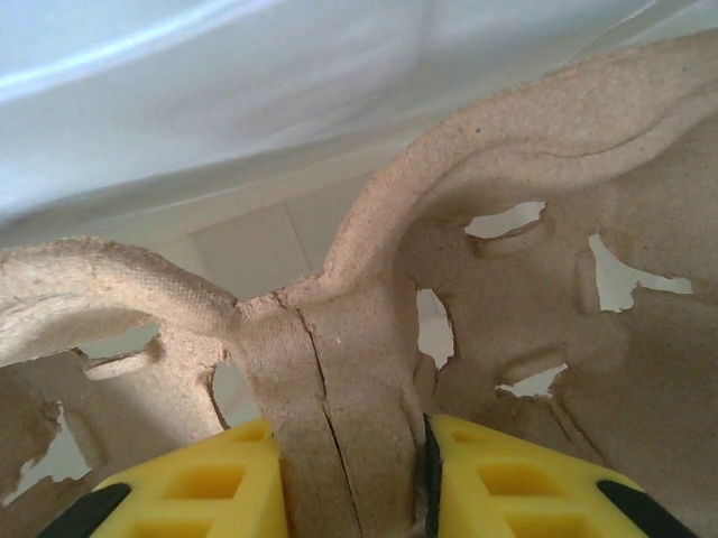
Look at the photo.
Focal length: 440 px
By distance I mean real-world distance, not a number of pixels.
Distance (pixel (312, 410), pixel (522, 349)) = 73 mm
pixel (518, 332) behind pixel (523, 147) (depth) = 42 mm
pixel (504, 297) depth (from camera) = 117 mm
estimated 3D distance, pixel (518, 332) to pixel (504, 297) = 12 mm
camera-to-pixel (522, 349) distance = 121 mm
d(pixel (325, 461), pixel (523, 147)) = 64 mm
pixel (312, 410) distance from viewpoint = 72 mm
